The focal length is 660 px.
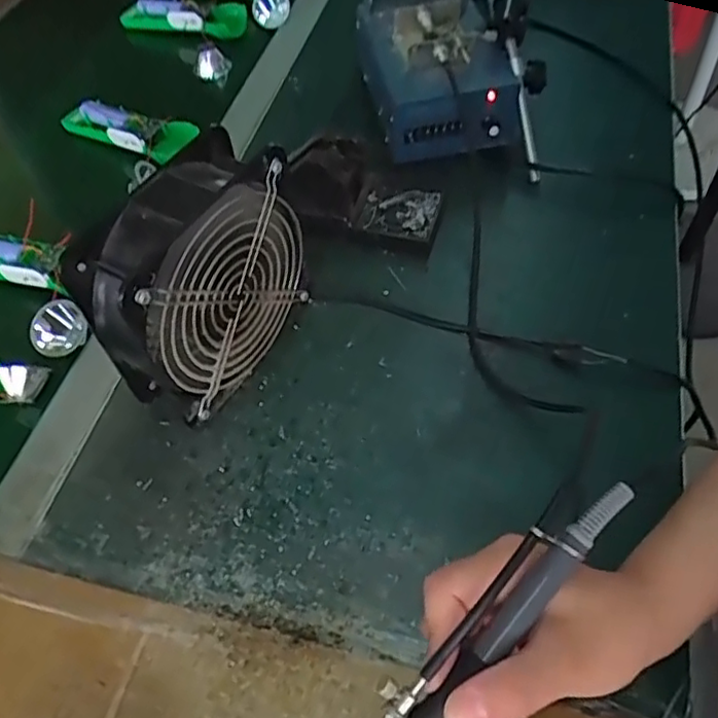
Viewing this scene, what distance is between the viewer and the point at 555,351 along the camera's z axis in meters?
0.456

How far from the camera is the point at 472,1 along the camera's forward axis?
426mm

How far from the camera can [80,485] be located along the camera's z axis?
0.423 metres

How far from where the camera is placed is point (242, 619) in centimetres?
37.1

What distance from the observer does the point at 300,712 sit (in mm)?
344

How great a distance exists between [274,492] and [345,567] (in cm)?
6.7

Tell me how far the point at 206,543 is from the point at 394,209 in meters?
0.282

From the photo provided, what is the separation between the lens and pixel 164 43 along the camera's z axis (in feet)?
2.064

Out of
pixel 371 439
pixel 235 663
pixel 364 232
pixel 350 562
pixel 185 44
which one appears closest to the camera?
pixel 235 663

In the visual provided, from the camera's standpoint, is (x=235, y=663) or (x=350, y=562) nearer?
(x=235, y=663)

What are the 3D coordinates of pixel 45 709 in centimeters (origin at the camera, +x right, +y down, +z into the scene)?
(-16.6, 18.6, 34.8)

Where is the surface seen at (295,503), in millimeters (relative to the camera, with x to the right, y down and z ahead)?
(-40, 91, 415)

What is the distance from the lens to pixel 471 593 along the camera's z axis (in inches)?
11.00

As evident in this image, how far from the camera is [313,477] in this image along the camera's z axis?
1.391ft

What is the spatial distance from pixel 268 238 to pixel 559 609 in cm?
26.3

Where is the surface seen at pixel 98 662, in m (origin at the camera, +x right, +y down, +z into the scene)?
(-0.143, 0.167, 0.360)

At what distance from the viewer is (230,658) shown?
0.358 metres

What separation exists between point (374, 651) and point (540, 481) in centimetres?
13.9

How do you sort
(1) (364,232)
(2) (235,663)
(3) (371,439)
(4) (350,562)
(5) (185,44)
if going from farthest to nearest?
(5) (185,44) → (1) (364,232) → (3) (371,439) → (4) (350,562) → (2) (235,663)

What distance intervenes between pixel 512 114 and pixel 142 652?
0.406 metres

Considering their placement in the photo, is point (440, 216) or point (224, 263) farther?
point (440, 216)

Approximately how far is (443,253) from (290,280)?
132 mm
